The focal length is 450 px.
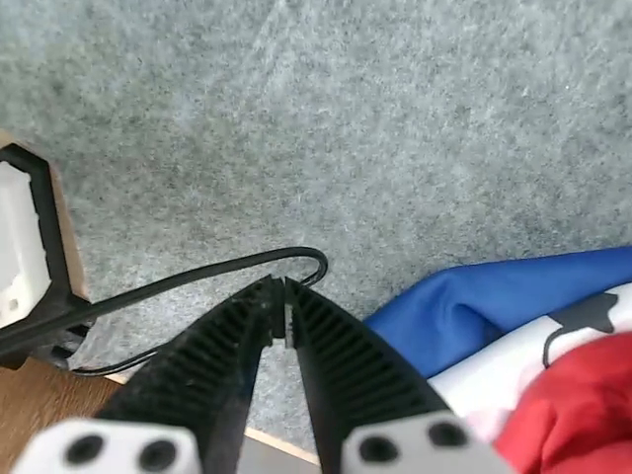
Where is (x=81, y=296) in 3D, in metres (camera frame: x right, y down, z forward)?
(-0.096, 0.027, 0.188)

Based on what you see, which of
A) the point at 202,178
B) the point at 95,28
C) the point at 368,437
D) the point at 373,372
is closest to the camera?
the point at 368,437

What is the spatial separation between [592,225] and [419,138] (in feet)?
0.276

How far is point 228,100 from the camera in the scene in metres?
0.153

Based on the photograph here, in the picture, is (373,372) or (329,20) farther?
(329,20)

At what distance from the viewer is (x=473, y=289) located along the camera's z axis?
0.598 feet

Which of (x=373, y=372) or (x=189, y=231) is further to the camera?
(x=189, y=231)

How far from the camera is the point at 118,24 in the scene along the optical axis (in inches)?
5.53

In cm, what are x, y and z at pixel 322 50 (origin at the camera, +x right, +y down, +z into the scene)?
(0.4, -5.9, 14.8)

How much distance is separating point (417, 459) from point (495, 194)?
0.127 meters

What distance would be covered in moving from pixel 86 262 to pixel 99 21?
0.294 ft

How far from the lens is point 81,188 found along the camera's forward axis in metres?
0.163

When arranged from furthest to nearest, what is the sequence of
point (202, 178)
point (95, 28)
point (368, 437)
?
point (202, 178) > point (95, 28) > point (368, 437)

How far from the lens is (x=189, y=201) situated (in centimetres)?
16.8

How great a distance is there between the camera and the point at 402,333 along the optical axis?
0.194 metres

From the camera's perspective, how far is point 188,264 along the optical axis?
0.593 feet

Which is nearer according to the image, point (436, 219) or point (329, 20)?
point (329, 20)

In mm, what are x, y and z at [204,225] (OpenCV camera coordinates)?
(-41, -2, 173)

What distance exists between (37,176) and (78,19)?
5.9cm

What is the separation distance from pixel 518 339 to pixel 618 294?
3.7 centimetres

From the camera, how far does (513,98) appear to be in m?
0.158

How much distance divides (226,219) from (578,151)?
0.443 feet

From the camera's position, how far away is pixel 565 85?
15.7 centimetres
